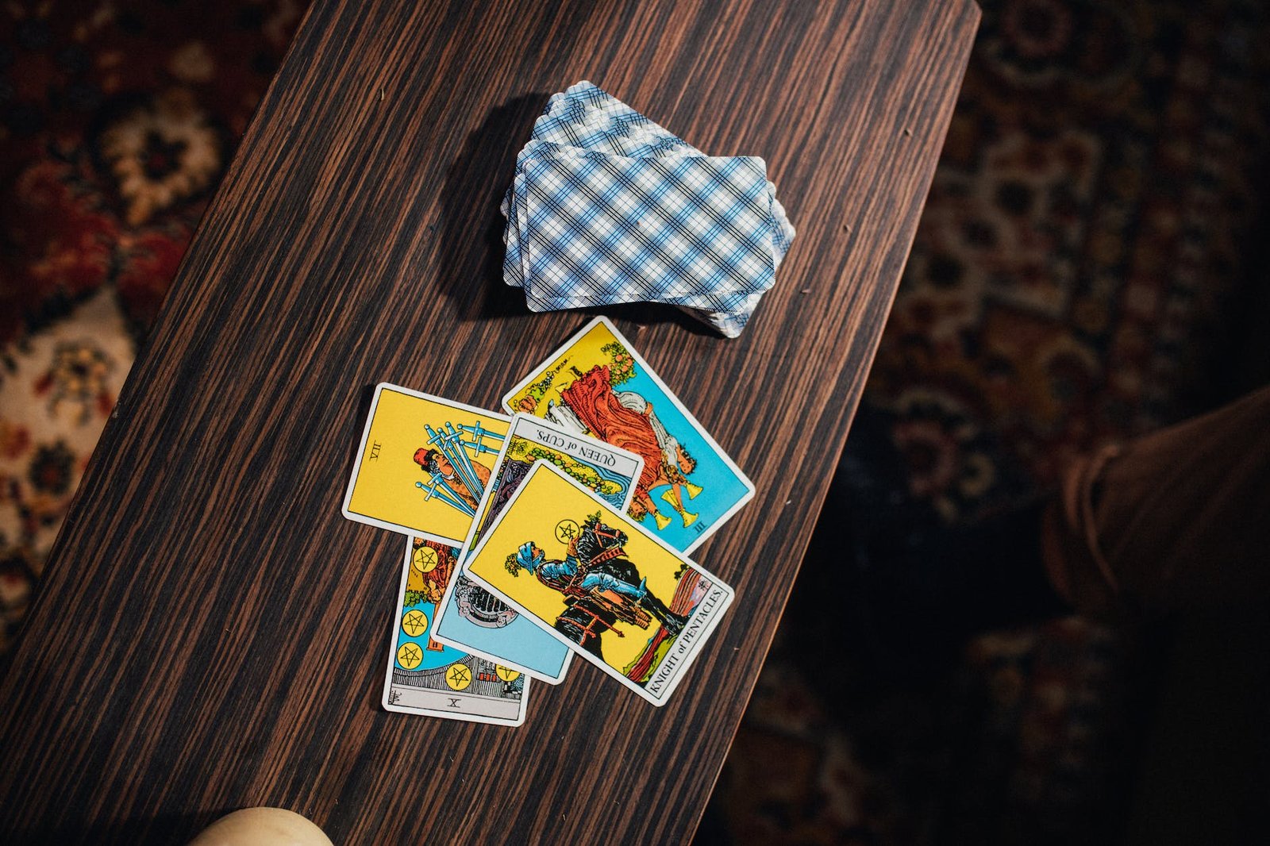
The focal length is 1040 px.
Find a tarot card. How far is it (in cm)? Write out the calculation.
Pixel: (600, 583)
Endpoints: (501, 515), (698, 651)
Apparent size = sqrt((698 - 501)^2 + (651 - 515)^2) = 239 px
Real size: about 12.0 cm
Depth = focal length * real size / apparent size = 1040 * 12.0 / 239 = 52.2 cm
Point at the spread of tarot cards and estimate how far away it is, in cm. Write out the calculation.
Pixel: (545, 531)
Endpoints: (385, 672), (702, 428)
Apparent size = sqrt((702 - 385)^2 + (672 - 428)^2) = 400 px
Real size: about 19.8 cm
Depth = focal length * real size / apparent size = 1040 * 19.8 / 400 = 51.5 cm
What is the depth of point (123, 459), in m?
0.503
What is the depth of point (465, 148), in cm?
52.0
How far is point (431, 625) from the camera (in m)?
0.510
